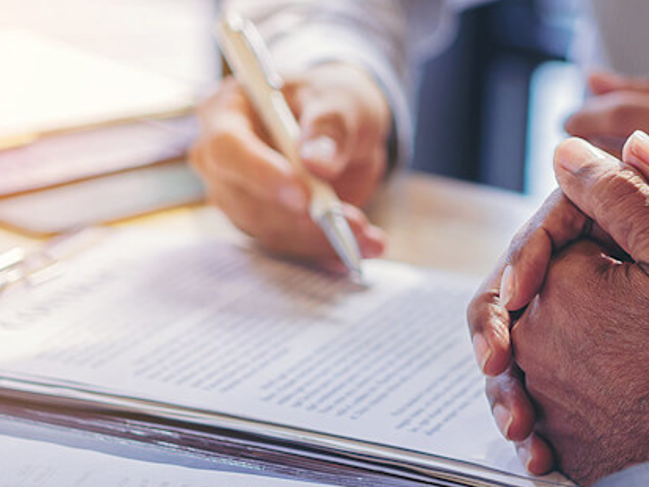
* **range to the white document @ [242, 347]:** 64.6cm
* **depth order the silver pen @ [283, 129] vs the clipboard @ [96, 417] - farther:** the silver pen
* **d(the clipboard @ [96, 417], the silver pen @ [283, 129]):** 23.3cm
